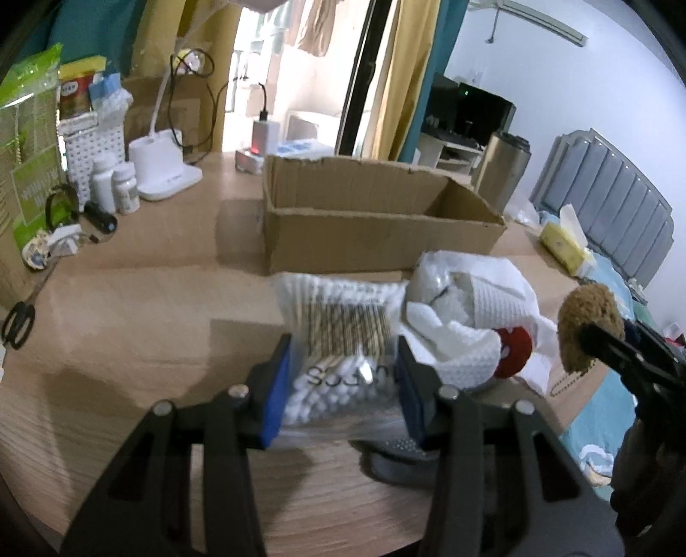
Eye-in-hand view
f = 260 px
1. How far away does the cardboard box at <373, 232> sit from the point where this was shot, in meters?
0.207
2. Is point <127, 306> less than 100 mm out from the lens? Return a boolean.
False
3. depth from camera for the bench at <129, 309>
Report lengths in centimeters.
16.0
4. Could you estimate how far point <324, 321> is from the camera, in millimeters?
114
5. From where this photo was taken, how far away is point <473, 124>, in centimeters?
146.8
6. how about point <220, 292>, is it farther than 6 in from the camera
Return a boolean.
True
